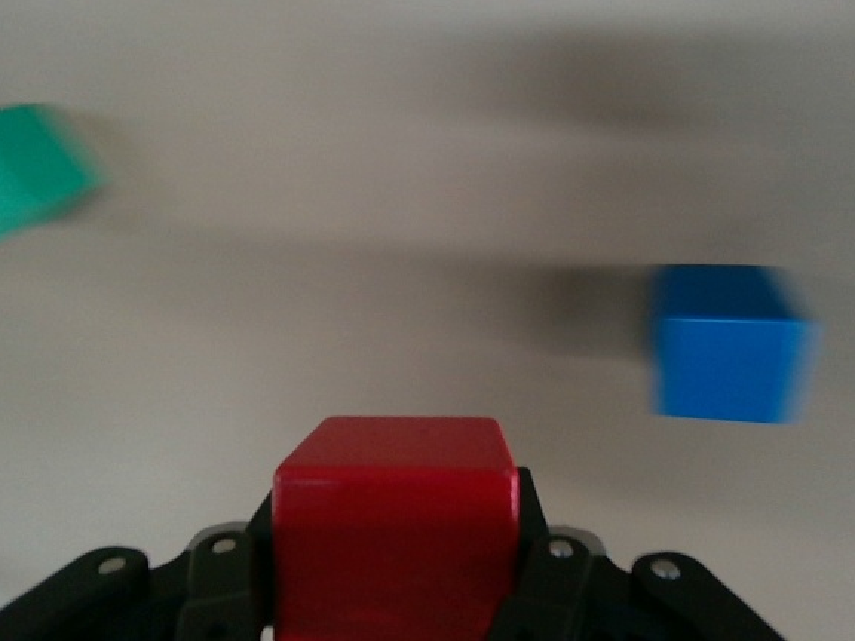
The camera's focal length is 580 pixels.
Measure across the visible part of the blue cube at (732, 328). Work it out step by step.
Actual size ≈ 6.8 cm
Endpoints: (727, 421), (737, 265)
Size in the image = √((737 - 727)² + (421 - 265)²) = 156 px
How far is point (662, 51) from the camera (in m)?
0.22
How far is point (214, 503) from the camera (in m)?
0.42
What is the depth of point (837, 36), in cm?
20.8
